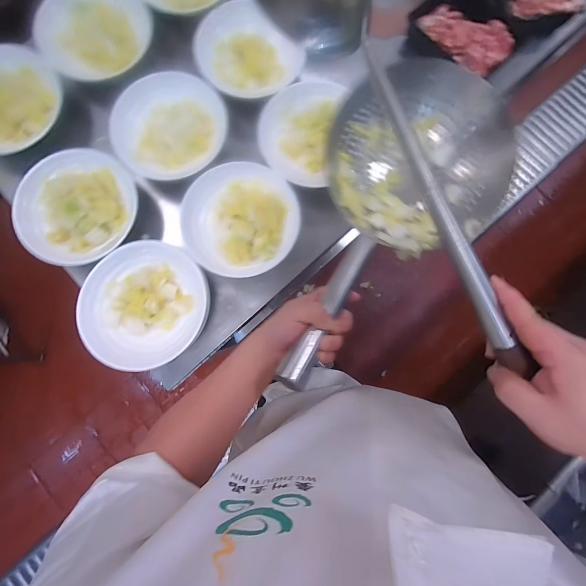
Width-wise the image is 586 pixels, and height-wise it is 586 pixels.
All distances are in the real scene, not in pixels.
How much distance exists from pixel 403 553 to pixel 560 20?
1018 mm

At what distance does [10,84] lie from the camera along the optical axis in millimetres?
543

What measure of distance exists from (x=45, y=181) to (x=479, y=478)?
2.548 ft

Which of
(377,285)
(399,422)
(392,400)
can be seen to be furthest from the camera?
(377,285)

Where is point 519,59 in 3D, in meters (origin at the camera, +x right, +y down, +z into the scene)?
(0.513, -0.530, 0.646)

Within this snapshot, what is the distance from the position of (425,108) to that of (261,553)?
0.579 m

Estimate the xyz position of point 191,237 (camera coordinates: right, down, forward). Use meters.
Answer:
(-0.188, -0.104, 0.531)

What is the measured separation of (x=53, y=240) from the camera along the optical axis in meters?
0.541

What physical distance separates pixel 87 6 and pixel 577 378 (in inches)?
37.49

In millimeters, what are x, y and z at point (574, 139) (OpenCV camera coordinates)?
(1413, -773, 1432)

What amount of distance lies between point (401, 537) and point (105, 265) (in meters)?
0.574

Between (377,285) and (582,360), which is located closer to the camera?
(582,360)

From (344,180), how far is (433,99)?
0.627ft

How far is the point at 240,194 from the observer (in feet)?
1.781

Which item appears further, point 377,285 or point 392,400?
point 377,285

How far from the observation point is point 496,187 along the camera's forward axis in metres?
0.432

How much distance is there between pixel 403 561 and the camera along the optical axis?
0.135m

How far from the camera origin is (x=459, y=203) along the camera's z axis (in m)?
0.458

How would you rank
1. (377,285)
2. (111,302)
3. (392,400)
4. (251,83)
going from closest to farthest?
(392,400) → (111,302) → (251,83) → (377,285)

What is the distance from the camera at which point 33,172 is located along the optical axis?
524 millimetres

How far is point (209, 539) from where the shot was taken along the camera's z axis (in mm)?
183

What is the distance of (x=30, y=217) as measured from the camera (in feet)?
1.748
